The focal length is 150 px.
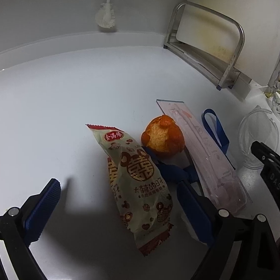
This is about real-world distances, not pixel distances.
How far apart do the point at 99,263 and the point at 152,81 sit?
26.8 cm

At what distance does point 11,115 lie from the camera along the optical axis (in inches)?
5.85

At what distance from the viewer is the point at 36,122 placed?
0.15m

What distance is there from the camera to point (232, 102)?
29.5 cm

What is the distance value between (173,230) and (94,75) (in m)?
0.25

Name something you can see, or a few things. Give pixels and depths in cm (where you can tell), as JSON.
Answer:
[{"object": "blue strap", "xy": [216, 131], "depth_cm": 21.7}, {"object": "white counter", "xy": [18, 133], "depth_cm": 13.8}, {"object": "snack wrapper", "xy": [139, 183], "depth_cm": 10.8}, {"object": "container", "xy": [258, 135]}, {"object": "clear toothbrush package", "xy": [211, 160]}]

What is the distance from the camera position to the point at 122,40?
327mm

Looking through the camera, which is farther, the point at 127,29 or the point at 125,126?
the point at 127,29

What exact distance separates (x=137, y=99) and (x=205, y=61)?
0.843 feet

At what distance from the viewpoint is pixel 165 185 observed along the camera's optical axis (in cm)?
11.0

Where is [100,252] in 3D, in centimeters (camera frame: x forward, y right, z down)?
(9.6, -2.8, 9.1)

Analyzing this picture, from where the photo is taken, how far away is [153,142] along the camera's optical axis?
5.68 inches

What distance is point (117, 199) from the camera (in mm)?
114

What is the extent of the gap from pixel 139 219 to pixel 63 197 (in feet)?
0.23

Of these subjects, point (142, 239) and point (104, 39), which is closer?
point (142, 239)

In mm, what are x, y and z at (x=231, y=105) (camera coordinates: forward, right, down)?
(287, 203, -74)

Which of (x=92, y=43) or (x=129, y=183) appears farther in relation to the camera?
(x=92, y=43)

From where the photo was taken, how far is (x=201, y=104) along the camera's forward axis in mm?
251
